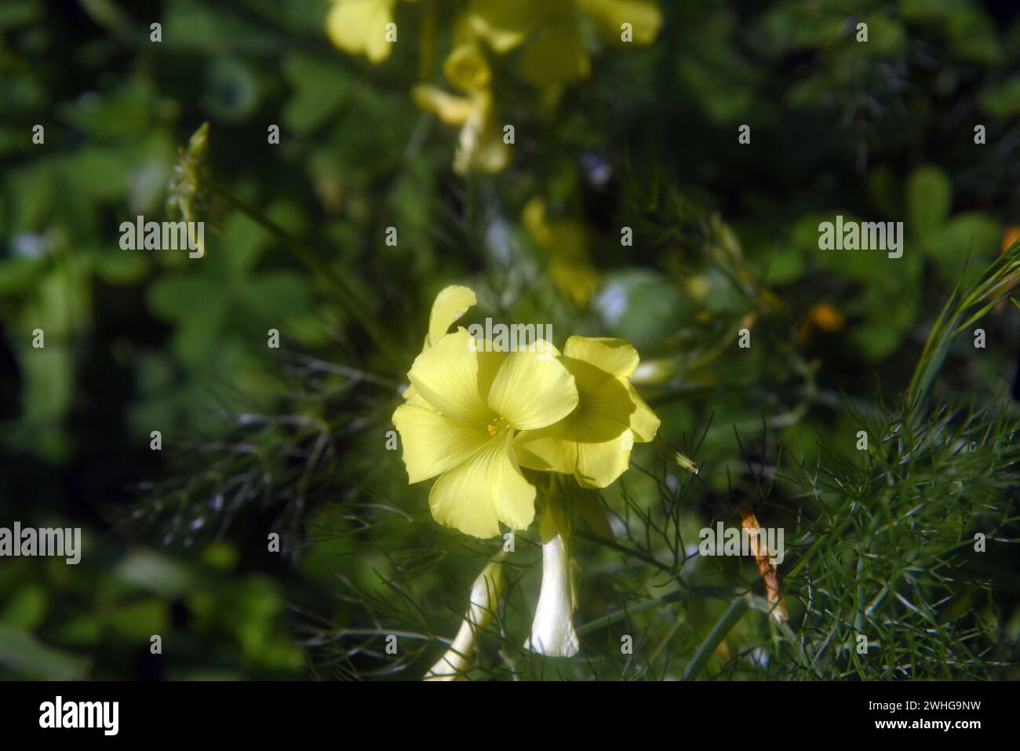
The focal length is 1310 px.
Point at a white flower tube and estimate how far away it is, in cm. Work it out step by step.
Location: (555, 592)
Edge pixels: (553, 502), (553, 655)
Apparent size = 655 - 502 = 153 px
Actual size ≈ 2.5 cm
Depth = focal length * actual size / apparent size = 1310 * 2.5 / 153 = 21.4 cm
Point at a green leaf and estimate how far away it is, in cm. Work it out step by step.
Location: (927, 199)
Edge pixels: (922, 235), (931, 165)
Apparent size = sqrt((931 - 922)^2 + (235 - 165)^2) = 71 px
Actual size ≈ 1.7 cm
Depth = focal length * actual size / apparent size = 1310 * 1.7 / 71 = 31.4 cm
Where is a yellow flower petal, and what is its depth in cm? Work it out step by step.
Location: (485, 493)
Edge pixels: (432, 516), (522, 475)
Apparent size = sqrt((522 - 432)^2 + (516 - 475)^2) = 99 px
Actual size ≈ 1.6 cm
Depth = focal length * actual size / apparent size = 1310 * 1.6 / 99 = 21.2 cm
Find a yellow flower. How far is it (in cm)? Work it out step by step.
Location: (479, 428)
Edge pixels: (460, 530), (490, 344)
Apparent size = sqrt((490 - 460)^2 + (530 - 344)^2) = 188 px
Actual size ≈ 3.0 cm
Depth = focal length * actual size / apparent size = 1310 * 3.0 / 188 = 20.9 cm
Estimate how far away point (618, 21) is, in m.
0.296
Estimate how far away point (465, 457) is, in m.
0.214
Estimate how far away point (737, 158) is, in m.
0.348
